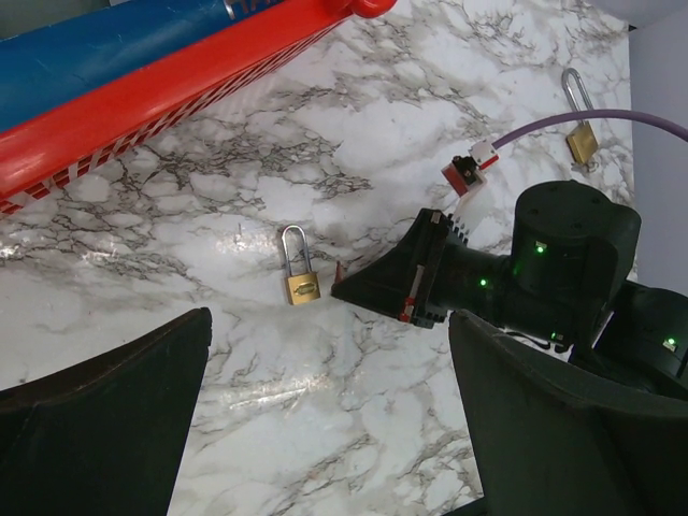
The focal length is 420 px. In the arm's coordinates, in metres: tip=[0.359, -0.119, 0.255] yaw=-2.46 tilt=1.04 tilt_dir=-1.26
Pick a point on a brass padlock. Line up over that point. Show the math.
Brass padlock: pixel (302, 285)
Where the gripper would land: (190, 301)
Gap right in the image: about 0.097 m
Gap up in the image: about 0.014 m
Image right, in the arm's axes = (cos(yaw), sin(yaw)) = (cos(-2.46), sin(-2.46)) = (-0.777, -0.630)
Image up, in the arm's axes = (-sin(yaw), cos(yaw)) = (0.630, -0.777)
Move = gap right * image right + gap up * image up = 0.097 * (-0.777, -0.630) + 0.014 * (0.630, -0.777) = (-0.067, -0.072) m
New position = tip + move = (0.359, -0.119) + (-0.067, -0.072) = (0.292, -0.191) m
Length of the move = sqrt((-0.067)^2 + (-0.072)^2) = 0.098 m
Already lined up (within 0.02 m)? 0.098 >= 0.02, so no
